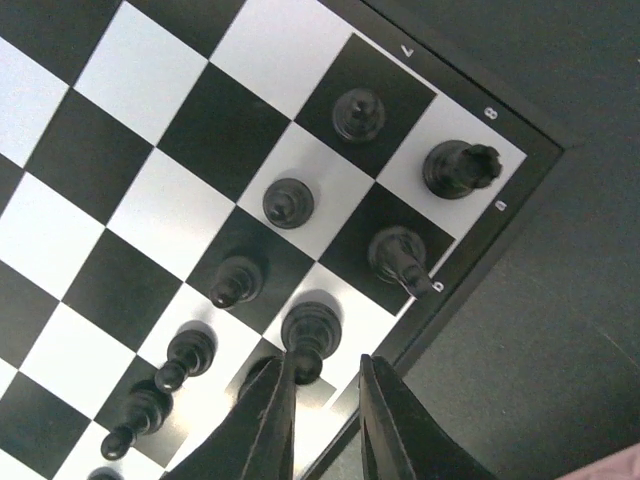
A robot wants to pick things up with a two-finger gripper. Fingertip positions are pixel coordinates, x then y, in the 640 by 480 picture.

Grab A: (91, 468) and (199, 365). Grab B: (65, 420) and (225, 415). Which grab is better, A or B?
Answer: B

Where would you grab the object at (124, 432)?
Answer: [[103, 382], [184, 447]]

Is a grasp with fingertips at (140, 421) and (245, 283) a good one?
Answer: No

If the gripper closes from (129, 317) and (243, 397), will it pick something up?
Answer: Yes

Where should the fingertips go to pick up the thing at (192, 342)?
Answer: [[124, 286], [255, 421]]

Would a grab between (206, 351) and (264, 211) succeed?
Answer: No

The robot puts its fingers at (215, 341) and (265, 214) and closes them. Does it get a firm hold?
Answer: No

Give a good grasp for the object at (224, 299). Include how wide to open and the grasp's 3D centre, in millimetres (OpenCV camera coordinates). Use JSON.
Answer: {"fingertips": [[212, 317], [268, 237]], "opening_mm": 32, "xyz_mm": [-24, 12, 122]}

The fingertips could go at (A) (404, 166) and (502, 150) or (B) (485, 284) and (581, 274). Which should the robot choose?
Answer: A

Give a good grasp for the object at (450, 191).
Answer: [[395, 174], [514, 165]]

